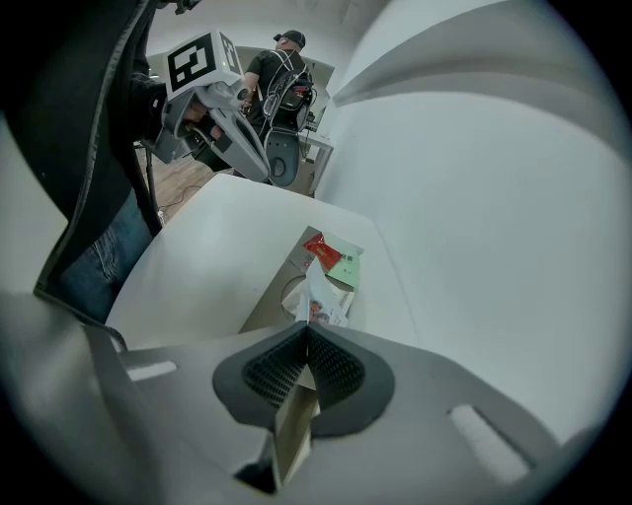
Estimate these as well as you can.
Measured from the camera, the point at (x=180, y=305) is 17.8cm away.
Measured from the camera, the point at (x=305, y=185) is 230.1cm away.
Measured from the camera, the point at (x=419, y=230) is 35.9cm away.
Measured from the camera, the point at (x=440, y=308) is 25.2cm away.
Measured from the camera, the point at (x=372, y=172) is 66.4cm away.
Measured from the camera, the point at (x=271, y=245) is 31.6cm away.
